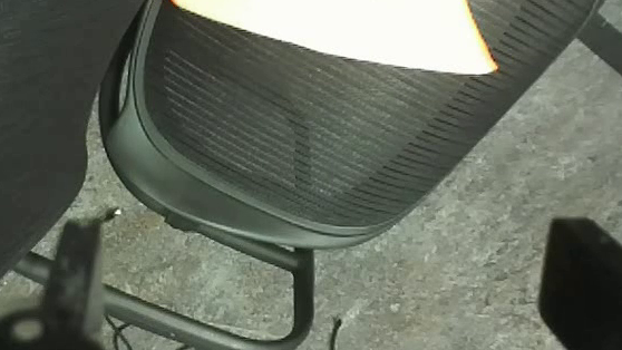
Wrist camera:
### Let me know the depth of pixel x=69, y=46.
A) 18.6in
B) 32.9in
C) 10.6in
A

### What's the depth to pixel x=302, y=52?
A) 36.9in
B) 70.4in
A

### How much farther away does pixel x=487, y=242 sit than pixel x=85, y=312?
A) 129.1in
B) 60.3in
B

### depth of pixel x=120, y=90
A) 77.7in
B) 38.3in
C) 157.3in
B

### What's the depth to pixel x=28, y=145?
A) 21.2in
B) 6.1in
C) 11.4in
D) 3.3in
A

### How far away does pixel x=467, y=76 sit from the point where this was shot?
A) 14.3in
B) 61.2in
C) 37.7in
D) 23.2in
C

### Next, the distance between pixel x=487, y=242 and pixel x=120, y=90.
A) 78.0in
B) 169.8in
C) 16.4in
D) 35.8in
D

